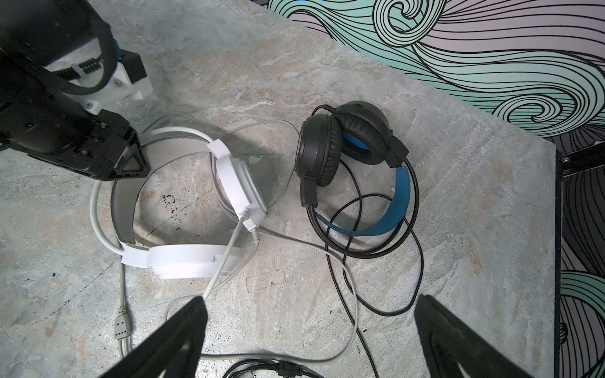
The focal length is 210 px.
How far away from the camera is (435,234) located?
367mm

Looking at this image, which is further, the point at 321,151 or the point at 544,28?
the point at 544,28

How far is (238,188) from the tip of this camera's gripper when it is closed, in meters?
0.190

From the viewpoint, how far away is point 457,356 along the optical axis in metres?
0.069

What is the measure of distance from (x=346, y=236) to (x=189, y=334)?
11.22 inches

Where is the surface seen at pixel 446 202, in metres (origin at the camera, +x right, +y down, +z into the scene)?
(0.246, 0.027, 0.388)

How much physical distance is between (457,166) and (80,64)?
54.8 centimetres

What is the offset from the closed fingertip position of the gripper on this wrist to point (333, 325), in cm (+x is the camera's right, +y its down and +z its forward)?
(3.4, 13.8, 21.2)

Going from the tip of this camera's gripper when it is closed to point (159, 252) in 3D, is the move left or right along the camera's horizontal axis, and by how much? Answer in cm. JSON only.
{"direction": "left", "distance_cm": 16.3}

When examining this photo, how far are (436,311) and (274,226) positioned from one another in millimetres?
274

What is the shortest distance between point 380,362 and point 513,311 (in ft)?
0.789

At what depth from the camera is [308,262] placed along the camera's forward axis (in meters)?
0.326

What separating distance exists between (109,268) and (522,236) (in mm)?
668

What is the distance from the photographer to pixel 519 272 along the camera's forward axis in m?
0.367

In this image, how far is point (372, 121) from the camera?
297 millimetres

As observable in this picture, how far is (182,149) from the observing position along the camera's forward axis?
13.06 inches

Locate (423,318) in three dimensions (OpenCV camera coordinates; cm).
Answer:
(4.7, 5.2, 8.9)

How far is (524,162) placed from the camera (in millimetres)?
437

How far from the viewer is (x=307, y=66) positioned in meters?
0.435

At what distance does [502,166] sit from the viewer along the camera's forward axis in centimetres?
42.8

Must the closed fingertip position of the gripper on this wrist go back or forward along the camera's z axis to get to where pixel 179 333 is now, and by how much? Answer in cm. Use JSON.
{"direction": "back", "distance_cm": 1.9}

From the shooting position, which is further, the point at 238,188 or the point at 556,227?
the point at 556,227

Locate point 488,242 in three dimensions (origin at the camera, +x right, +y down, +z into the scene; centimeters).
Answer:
(31.3, 9.3, 37.6)

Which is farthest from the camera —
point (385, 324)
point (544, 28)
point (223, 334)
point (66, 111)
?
point (544, 28)

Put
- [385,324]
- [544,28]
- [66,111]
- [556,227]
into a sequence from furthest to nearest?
[556,227]
[544,28]
[385,324]
[66,111]

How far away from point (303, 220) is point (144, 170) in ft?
0.783

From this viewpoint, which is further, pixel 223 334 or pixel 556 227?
pixel 556 227
